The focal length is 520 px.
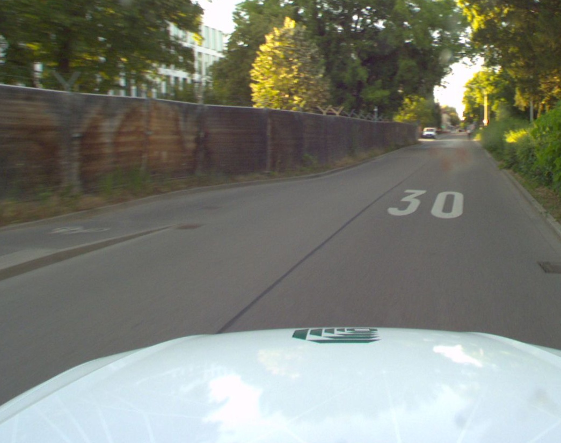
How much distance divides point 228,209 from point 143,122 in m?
3.46

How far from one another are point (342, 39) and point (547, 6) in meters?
34.3

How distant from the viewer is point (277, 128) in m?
17.3

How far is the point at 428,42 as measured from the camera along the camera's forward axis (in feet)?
122

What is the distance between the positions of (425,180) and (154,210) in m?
8.23

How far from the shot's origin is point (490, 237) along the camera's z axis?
7516mm

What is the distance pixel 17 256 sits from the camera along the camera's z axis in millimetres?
6798

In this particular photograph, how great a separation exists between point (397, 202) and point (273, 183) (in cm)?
588

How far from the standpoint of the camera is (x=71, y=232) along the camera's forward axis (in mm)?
8744

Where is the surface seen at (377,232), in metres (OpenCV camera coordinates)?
(1.48, 0.15, 7.83)

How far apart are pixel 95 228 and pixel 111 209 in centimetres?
232

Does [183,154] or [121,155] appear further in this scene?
[183,154]

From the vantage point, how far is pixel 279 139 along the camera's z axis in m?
17.4

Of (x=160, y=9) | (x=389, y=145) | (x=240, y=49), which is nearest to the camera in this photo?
(x=160, y=9)

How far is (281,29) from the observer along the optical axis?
29.8 meters

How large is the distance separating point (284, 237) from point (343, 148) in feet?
54.3

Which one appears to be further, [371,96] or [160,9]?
[371,96]

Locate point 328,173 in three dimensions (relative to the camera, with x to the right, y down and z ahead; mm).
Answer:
(1866, -1786, 19404)

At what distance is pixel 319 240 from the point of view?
7.40 m

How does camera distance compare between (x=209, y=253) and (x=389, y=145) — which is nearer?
(x=209, y=253)

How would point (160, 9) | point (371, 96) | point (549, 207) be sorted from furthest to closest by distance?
1. point (371, 96)
2. point (160, 9)
3. point (549, 207)

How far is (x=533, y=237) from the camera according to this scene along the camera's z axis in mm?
7517

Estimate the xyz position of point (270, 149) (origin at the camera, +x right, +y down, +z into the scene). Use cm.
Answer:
(-29, -237, 1696)
